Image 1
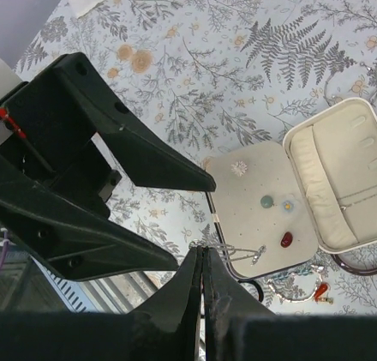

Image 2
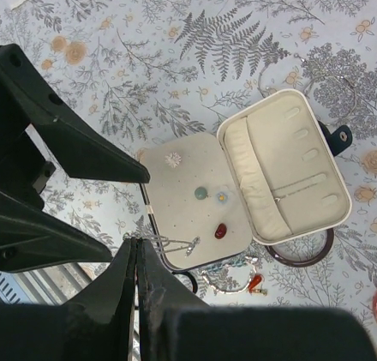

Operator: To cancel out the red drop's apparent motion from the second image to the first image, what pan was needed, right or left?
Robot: right
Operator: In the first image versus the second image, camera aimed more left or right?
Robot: left
